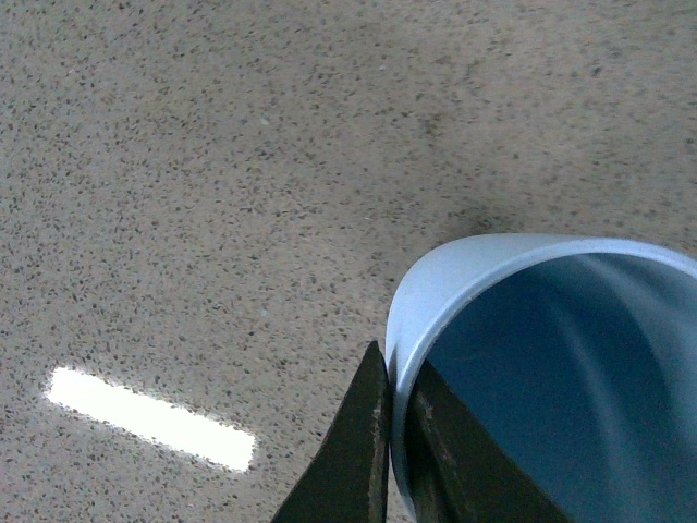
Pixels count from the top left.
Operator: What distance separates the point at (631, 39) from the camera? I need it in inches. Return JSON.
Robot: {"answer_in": 7.7}
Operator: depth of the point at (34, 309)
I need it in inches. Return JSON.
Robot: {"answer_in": 8.8}
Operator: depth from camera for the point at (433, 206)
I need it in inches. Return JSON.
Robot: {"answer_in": 8.0}
